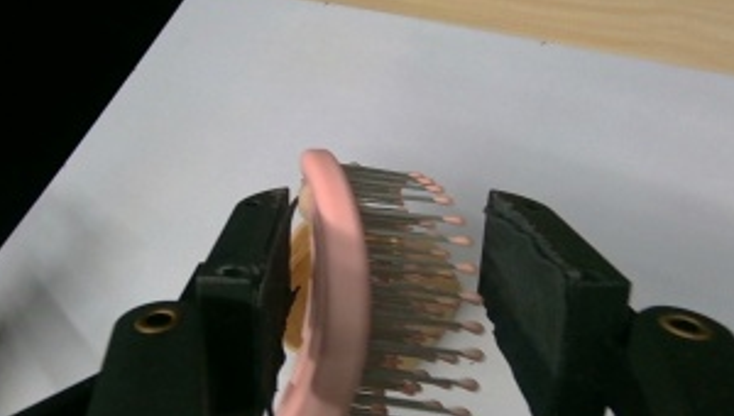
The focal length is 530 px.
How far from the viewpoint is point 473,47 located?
1.202 feet

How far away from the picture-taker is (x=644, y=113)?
0.297 meters

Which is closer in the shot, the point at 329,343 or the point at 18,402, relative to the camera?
the point at 329,343

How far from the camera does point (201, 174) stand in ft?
1.421

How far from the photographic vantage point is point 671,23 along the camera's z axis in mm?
337

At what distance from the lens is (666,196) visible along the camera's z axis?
275mm

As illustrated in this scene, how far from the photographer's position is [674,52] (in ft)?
1.078

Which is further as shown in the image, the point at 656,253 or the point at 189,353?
the point at 656,253

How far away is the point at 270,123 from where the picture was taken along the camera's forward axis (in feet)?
1.384

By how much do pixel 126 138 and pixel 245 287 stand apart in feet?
1.616

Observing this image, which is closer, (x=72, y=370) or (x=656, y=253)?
(x=656, y=253)

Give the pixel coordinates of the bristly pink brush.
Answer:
(329, 326)

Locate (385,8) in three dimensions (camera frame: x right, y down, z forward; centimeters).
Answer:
(1.5, -17.2, 45.3)

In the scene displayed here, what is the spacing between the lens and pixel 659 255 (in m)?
0.265

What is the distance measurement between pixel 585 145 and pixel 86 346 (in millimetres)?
386

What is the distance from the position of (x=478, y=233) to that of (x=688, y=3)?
19.9 cm

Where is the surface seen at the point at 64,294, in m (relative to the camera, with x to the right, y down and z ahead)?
(-0.262, 0.075, 0.446)

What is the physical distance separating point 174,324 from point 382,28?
37.9 cm
